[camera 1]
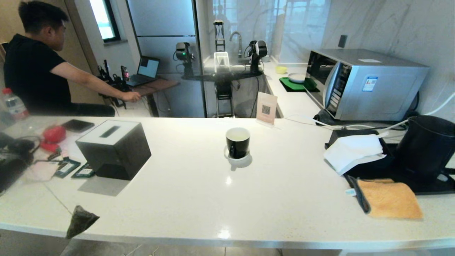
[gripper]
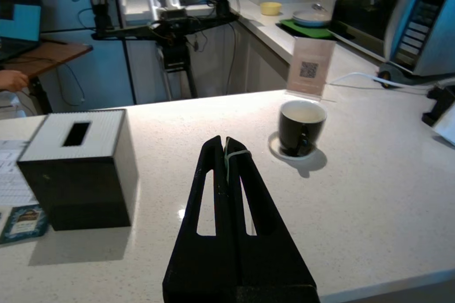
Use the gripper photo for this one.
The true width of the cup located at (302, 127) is 3.2 inches.
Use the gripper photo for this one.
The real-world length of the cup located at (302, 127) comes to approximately 4.8 inches.
